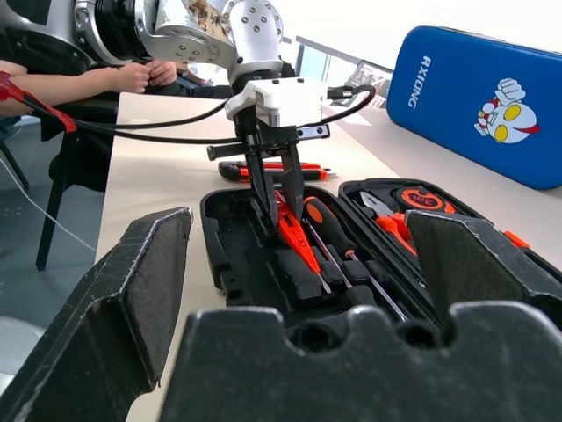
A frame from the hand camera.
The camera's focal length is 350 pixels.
- Between the surface at (440,228) and the surface at (383,269), which is further from where the shot was taken? Answer in a sentence.
- The surface at (383,269) is further.
- In this picture, how far from the camera is the surface at (142,78)? No need to be exact. Tell me briefly.
- About 818 millimeters.
- Please give distance of the surface at (425,241) from the surface at (440,228). No need to be exact. Tell me briefly.
- roughly 9 millimeters
- Which is nearer to the camera, would you say: the surface at (425,241) or the surface at (248,127)? Answer in a sentence.
- That's the surface at (425,241).
